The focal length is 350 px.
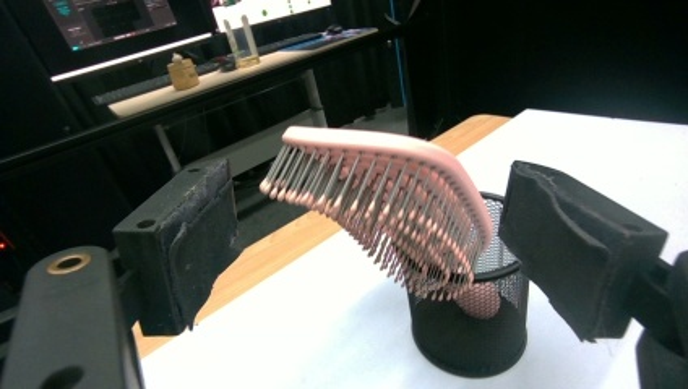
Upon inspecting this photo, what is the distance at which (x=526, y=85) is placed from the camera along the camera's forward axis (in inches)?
48.53

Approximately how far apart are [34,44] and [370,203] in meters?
1.522

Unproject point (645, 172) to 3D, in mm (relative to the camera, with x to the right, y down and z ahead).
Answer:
(337, -25, 391)

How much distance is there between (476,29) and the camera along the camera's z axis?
1295 mm

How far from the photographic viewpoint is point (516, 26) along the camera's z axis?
3.832ft

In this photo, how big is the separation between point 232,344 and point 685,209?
43.8cm

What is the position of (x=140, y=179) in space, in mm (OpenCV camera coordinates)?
(-864, -67, 1487)

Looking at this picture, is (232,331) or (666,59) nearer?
(232,331)

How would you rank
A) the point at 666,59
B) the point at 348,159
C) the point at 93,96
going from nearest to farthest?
the point at 348,159 < the point at 666,59 < the point at 93,96

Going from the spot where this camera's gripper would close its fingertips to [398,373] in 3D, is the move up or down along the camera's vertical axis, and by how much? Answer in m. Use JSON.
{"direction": "down", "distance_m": 0.128}

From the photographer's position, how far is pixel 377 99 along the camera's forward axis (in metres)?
2.545

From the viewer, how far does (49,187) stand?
4.321 feet

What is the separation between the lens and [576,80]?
1.095 metres

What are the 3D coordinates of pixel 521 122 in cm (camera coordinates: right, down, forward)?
(28.5, -11.6, 56.2)

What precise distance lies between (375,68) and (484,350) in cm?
242.9

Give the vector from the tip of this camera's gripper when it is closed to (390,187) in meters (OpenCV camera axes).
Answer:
(0.006, -0.004, 0.006)

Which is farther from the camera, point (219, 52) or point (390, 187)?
point (219, 52)

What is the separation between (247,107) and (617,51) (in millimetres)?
1479

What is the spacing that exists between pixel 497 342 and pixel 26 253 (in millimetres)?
1738

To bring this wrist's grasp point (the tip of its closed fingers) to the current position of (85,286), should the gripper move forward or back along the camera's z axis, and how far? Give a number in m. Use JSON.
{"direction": "back", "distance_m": 0.050}

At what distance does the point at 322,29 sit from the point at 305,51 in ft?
2.889

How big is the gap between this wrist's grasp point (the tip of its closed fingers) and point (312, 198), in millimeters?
20

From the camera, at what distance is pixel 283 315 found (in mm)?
327

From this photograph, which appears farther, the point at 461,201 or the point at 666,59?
the point at 666,59

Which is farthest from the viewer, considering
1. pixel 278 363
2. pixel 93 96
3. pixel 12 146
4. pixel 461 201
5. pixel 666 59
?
pixel 93 96

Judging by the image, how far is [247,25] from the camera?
1.209 metres

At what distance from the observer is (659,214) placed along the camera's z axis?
1.090 feet
